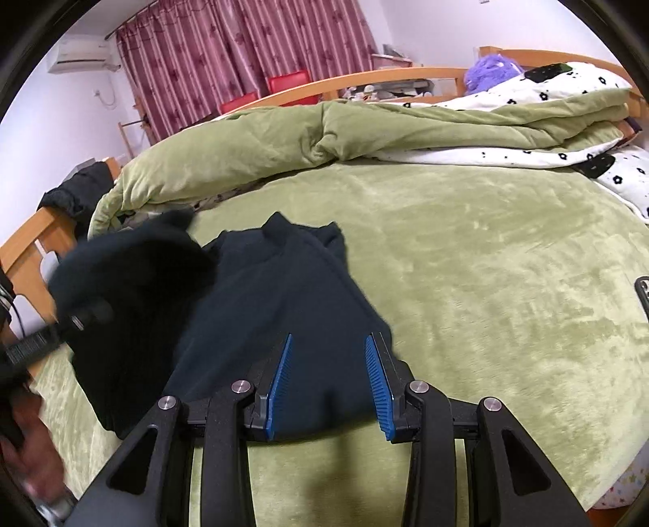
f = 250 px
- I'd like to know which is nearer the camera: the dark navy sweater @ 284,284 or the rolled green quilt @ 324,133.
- The dark navy sweater.
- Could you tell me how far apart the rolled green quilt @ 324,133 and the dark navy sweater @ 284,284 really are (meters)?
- 0.515 m.
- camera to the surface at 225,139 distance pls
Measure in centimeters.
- 56.7 cm.
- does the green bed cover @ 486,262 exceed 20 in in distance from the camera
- No.
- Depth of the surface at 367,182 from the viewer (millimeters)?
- 475 mm.
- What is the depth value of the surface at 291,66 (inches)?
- 64.6 in.
